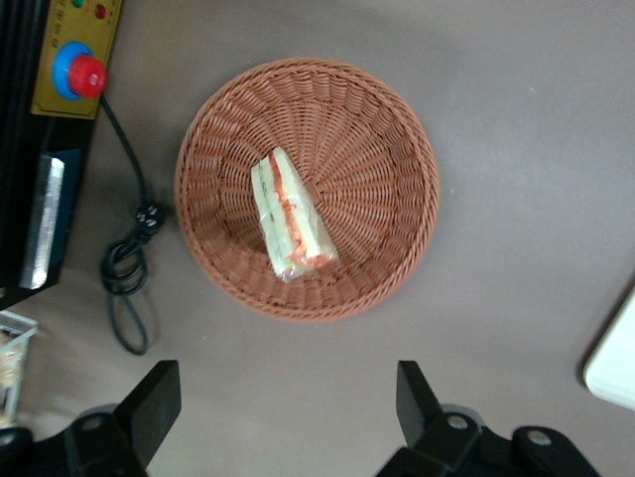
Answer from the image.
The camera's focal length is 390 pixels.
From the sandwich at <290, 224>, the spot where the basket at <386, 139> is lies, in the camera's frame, 10.6 centimetres to the right, 9.9 centimetres up and 5.4 centimetres forward.
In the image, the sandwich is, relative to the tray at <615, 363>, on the left.
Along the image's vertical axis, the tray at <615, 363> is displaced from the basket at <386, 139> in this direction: down.
